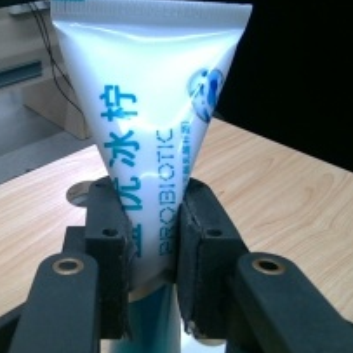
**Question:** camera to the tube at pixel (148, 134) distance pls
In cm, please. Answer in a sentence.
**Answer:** The depth is 8.1 cm.

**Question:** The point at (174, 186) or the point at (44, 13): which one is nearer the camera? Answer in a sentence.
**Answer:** The point at (174, 186) is the nearer one.

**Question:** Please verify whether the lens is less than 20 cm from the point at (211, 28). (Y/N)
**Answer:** Y

